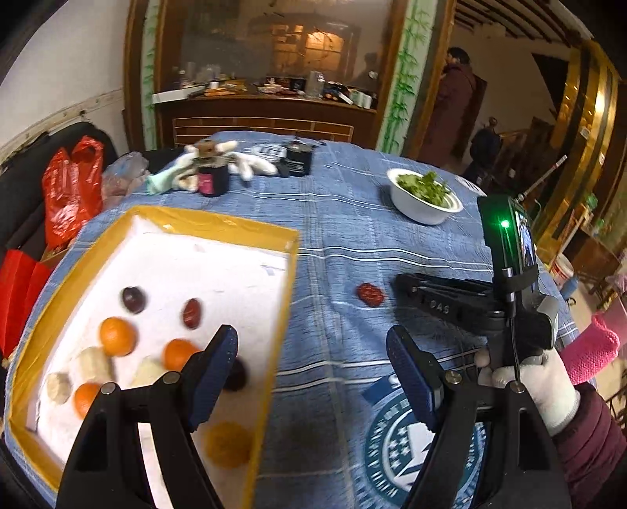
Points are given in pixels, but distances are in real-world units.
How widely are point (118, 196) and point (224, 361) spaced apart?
95.6 cm

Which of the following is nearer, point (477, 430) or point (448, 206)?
point (477, 430)

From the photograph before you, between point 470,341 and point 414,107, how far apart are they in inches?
53.27

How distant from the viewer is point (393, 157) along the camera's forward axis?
24.08 inches

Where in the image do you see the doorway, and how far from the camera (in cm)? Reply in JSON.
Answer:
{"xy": [476, 107], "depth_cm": 299.8}

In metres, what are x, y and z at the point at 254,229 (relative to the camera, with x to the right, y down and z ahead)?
(-0.063, -0.038, 0.257)

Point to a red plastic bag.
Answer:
(72,192)

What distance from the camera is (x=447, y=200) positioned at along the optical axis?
0.398m

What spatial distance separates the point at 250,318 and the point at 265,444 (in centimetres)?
11.3

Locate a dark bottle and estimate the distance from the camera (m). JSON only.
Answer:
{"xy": [213, 178], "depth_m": 0.334}

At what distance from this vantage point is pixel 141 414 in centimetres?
5.6

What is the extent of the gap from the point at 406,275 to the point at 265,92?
1.214 metres

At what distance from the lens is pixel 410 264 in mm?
298

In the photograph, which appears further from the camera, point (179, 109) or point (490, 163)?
point (490, 163)

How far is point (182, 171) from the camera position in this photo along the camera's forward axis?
0.333 m

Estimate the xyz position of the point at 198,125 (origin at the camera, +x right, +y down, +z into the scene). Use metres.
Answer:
(-0.594, -0.722, 1.006)

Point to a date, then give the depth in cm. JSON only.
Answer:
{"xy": [192, 312], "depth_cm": 18.8}

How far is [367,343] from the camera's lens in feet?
0.682

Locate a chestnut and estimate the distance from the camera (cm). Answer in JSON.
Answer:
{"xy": [134, 299], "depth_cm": 17.9}

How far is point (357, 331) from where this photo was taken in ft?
0.708

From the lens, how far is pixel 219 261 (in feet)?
0.835

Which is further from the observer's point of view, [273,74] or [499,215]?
[273,74]

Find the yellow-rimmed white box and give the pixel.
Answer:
[288,282]
